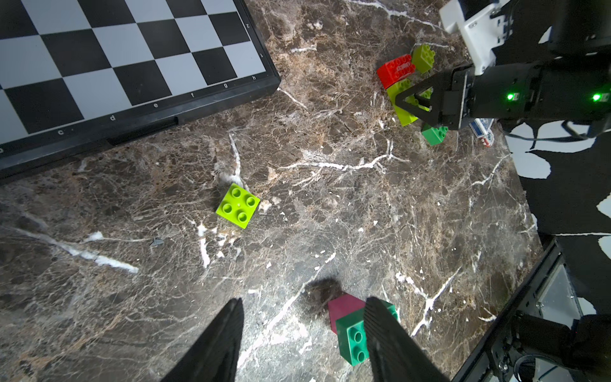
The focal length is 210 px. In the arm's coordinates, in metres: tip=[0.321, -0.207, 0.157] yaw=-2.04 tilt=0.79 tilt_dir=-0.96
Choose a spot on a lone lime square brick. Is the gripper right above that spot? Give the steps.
Lone lime square brick: at (238, 206)
Spot straight below the gripper: (241, 265)
Error right in the picture ≈ -0.008 m
Error up in the picture ≈ 0.054 m
Picture right, in the arm's axes = (cos(yaw), sin(yaw)) = (cos(-2.04), sin(-2.04)) = (-0.452, -0.892)
Picture up, in the arm's axes = (-sin(yaw), cos(yaw)) = (0.892, -0.452)
Move = error right × picture right + error up × picture up = -0.008 × (-0.452, -0.892) + 0.054 × (0.892, -0.452) = (0.052, -0.017) m
Goal = tip + move = (0.321, -0.207) + (0.052, -0.017) = (0.373, -0.224) m
Length of the move = √(0.052² + (-0.017)²) = 0.055 m
Lined up (within 0.02 m)? 0.055 ≥ 0.02, so no
